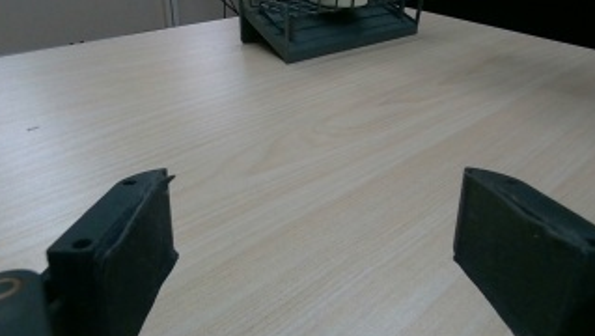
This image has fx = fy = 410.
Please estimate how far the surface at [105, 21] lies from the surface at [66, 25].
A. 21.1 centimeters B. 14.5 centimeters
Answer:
B
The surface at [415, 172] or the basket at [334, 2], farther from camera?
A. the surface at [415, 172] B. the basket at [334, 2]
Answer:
B
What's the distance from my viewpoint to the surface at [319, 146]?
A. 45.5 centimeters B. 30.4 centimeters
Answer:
B
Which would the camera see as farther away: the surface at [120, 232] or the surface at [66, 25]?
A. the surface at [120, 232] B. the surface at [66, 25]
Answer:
B
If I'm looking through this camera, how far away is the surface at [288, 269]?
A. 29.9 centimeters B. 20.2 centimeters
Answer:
B
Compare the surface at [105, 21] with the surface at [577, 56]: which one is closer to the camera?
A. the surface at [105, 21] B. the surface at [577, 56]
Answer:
B
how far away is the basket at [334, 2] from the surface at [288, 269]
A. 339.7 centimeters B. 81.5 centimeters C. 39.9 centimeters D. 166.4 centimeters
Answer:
C
